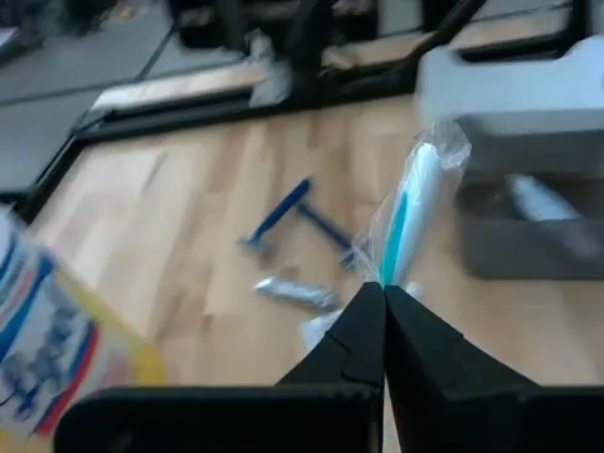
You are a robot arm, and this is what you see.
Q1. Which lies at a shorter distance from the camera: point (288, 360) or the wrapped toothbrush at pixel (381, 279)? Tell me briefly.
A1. Should be the wrapped toothbrush at pixel (381, 279).

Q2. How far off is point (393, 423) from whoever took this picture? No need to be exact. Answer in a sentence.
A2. The depth is 11 inches.

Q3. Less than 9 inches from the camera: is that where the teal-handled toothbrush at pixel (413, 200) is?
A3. yes

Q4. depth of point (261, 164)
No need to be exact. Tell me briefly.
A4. Somewhere near 21 inches.

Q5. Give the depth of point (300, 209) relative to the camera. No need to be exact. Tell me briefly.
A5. About 17 inches from the camera.

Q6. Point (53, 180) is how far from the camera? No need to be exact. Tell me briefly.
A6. 24 inches from the camera.

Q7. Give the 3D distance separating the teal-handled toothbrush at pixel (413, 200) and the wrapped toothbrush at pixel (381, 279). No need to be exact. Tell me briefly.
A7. Around 1 inch, point to point.

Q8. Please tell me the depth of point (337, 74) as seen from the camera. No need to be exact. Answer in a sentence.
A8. I'd say 23 inches.

